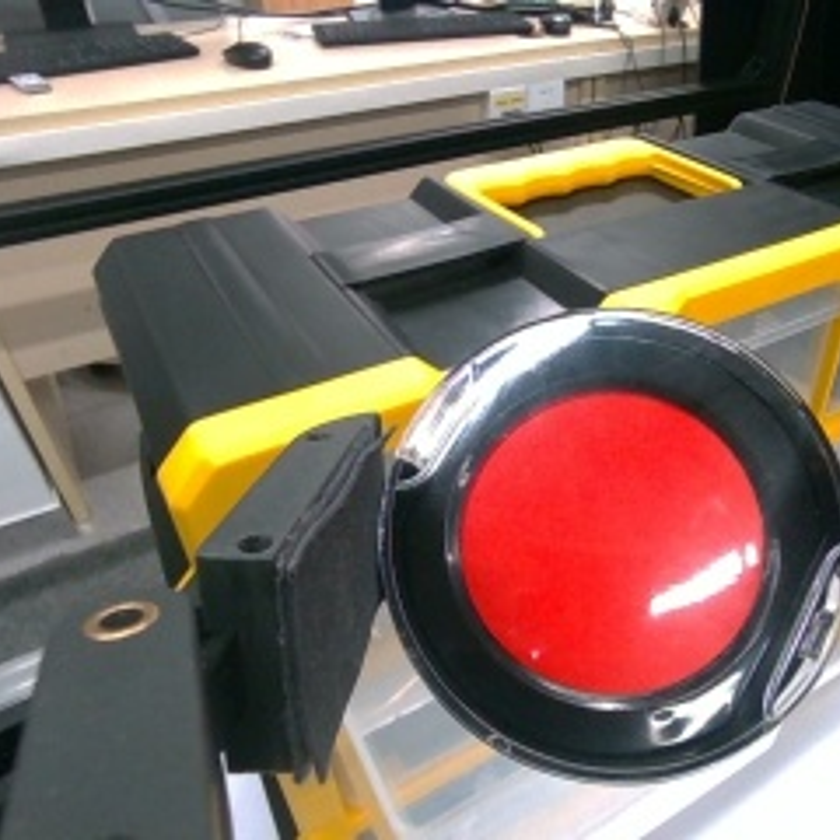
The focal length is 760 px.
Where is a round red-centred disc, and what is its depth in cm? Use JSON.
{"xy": [610, 519], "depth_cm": 8.4}
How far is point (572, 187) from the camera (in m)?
0.36
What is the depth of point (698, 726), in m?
0.08
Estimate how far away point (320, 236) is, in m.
0.29
